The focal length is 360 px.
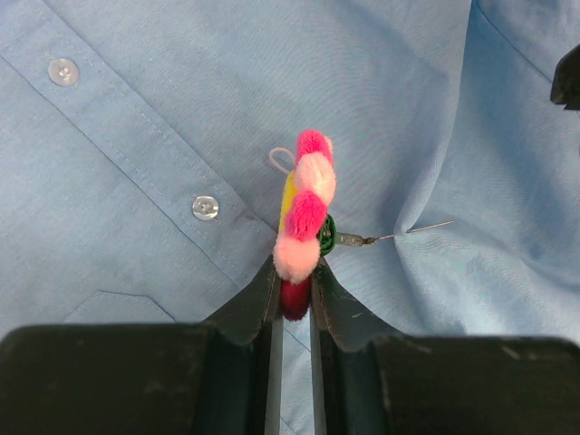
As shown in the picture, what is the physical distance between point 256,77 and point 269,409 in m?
0.14

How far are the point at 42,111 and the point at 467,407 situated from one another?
18.3 centimetres

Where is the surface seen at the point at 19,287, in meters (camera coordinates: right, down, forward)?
(-0.113, 0.028, 0.143)

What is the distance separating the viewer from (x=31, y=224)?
14.6 centimetres

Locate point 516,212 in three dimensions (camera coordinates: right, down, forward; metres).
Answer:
(0.113, -0.003, 0.179)

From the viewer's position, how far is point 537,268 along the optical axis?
177mm

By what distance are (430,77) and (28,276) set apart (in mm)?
187

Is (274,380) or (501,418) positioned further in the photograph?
(274,380)

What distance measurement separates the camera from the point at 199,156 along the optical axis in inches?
6.38

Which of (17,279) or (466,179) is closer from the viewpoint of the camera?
(17,279)

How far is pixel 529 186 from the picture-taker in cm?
17.3

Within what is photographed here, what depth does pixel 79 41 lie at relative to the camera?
155mm

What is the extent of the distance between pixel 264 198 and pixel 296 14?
95mm

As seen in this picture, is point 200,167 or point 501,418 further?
point 200,167

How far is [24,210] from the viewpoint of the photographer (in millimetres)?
146

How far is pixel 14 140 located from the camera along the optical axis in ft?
0.48

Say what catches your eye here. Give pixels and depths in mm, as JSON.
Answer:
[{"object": "cloth", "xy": [136, 136], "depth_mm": 157}, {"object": "thin metal pin", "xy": [410, 231], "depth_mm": 152}, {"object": "brooch", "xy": [306, 208], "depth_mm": 103}]

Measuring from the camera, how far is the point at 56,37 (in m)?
0.15
